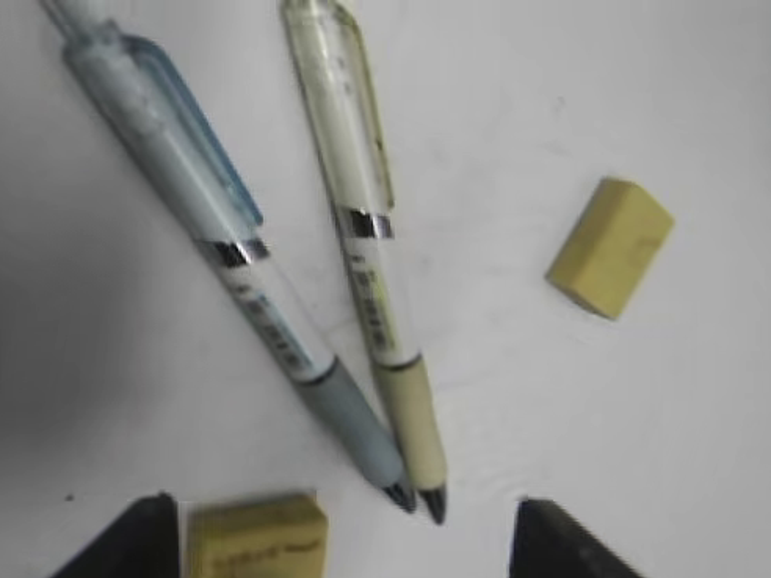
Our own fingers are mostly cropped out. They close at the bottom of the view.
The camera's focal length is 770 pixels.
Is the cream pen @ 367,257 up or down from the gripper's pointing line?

Up

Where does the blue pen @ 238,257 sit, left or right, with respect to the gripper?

Left

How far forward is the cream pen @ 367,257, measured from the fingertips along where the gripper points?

6.2 cm

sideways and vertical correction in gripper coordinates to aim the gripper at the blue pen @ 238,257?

2.0 cm left, 3.4 cm up

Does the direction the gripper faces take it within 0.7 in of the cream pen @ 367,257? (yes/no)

No

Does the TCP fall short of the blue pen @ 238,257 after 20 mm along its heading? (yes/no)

Yes

